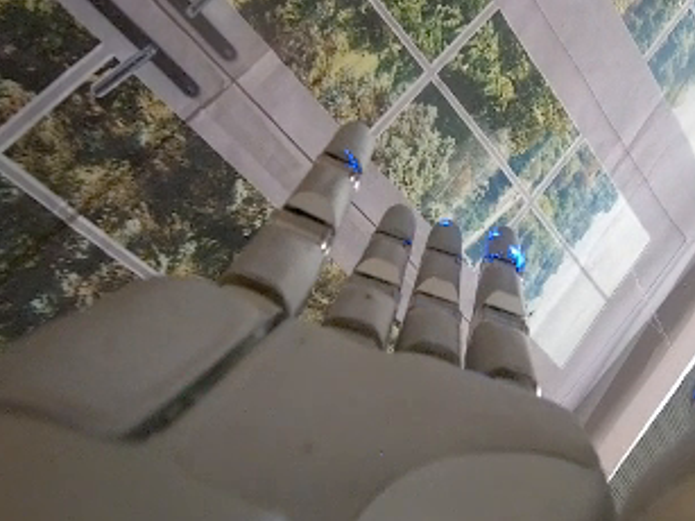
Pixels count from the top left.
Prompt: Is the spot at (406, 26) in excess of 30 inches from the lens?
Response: no

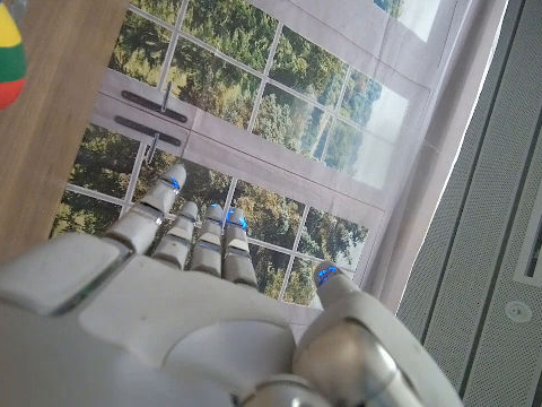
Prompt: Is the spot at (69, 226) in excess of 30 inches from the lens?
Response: no

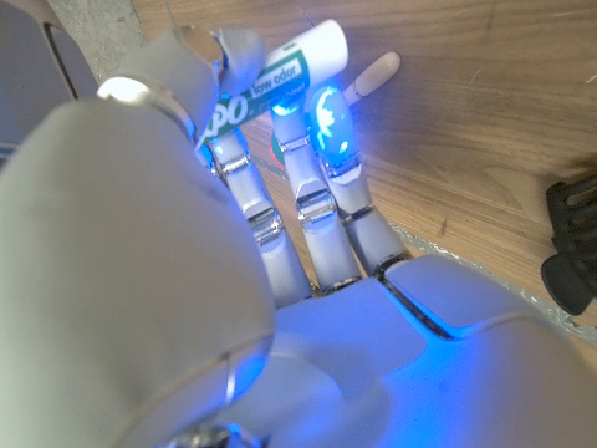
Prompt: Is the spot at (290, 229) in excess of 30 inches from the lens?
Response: no

